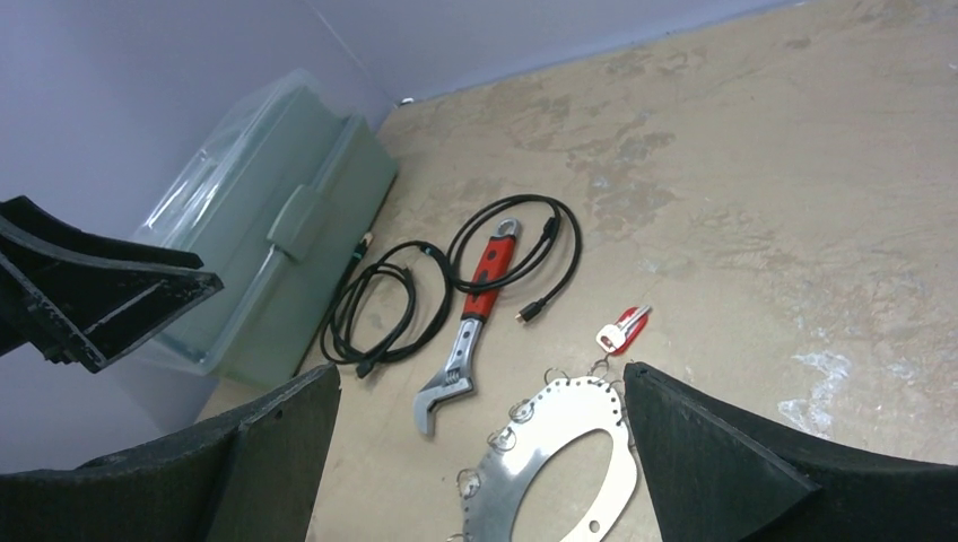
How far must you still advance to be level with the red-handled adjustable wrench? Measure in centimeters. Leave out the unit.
16.9

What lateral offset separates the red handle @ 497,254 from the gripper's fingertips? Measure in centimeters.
right by 1.3

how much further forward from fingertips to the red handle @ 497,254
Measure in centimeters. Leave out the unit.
30.7

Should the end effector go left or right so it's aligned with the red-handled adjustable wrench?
left

